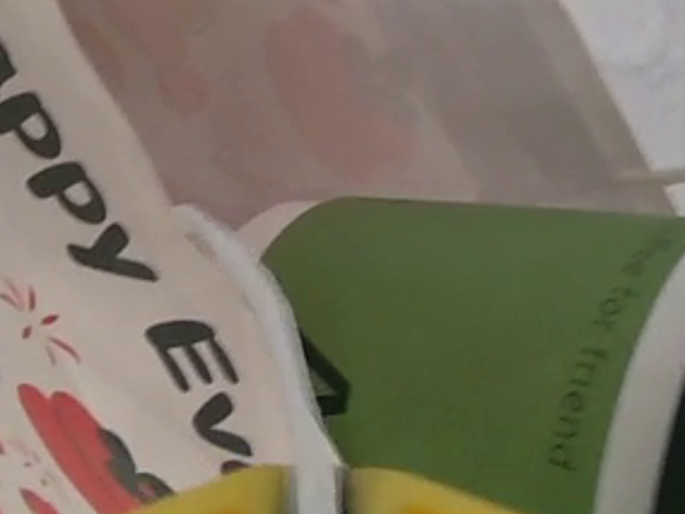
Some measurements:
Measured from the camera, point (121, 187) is 5.7 inches away.
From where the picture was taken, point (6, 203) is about 6.8 inches away.
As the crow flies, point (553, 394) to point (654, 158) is 23.2 inches.
